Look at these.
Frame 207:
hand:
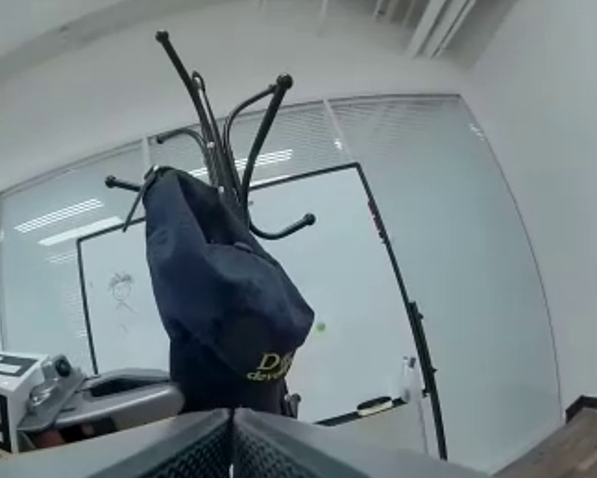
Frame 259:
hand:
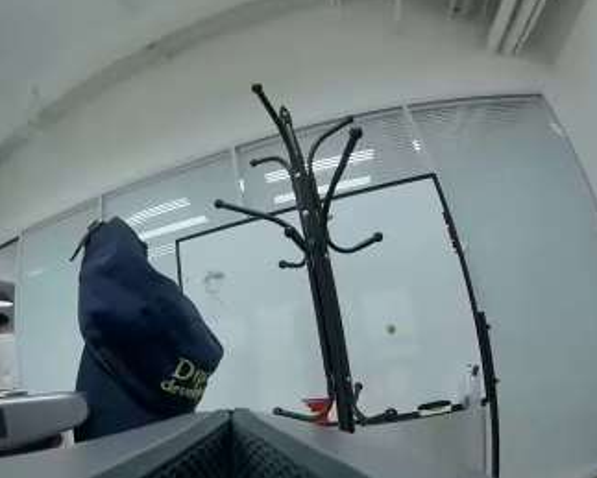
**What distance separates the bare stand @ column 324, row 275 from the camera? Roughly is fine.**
0.5 meters.

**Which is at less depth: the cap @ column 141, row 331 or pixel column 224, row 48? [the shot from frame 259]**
The cap @ column 141, row 331.

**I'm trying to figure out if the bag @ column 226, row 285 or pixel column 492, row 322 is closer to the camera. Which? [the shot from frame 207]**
The bag @ column 226, row 285.

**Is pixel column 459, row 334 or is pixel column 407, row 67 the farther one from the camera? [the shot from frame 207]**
Pixel column 407, row 67.

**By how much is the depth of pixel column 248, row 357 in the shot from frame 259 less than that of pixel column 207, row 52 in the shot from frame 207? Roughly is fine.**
0.6 meters.

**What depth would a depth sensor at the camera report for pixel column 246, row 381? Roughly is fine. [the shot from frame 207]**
0.2 meters.

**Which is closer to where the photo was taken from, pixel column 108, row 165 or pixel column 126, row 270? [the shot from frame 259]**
Pixel column 126, row 270.

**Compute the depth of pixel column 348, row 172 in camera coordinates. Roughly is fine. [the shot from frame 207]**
1.1 meters.

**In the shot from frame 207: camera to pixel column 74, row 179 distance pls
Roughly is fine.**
1.3 meters.

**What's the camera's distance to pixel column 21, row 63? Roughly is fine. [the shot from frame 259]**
1.4 meters.

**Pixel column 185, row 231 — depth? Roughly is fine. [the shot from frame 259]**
1.6 meters.

